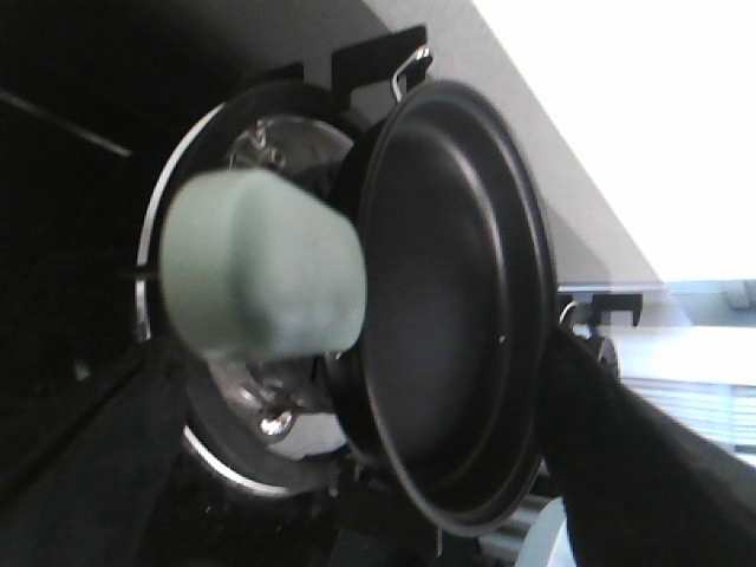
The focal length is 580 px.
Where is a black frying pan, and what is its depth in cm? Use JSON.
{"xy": [434, 392], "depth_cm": 24.6}
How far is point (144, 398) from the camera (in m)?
0.086
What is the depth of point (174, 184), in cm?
20.0
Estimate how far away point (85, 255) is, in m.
0.183
